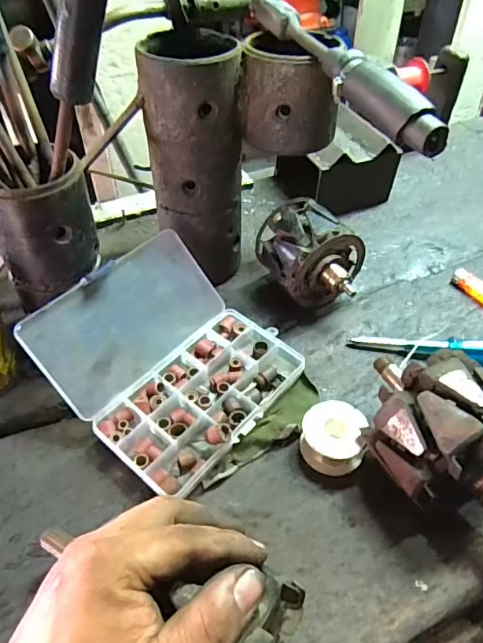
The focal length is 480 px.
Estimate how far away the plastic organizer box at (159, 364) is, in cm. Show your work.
Endpoints: (80, 281), (240, 437)
Real size ~ 19.4 cm
Size in pixels = sqrt((240 - 80)**2 + (437 - 281)**2) = 223 px
Depth = focal length * real size / size in pixels = 480 * 19.4 / 223 = 41.8 cm
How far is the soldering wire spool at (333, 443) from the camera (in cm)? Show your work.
Endpoints: (333, 400), (333, 477)
Real size ~ 6.4 cm
Size in pixels = 477 - 400 = 77 px
Depth = focal length * real size / size in pixels = 480 * 6.4 / 77 = 39.9 cm
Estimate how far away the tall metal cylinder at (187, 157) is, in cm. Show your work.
Endpoints: (210, 30), (210, 280)
Real size ~ 24.8 cm
Size in pixels = 280 - 30 = 250 px
Depth = focal length * real size / size in pixels = 480 * 24.8 / 250 = 47.6 cm
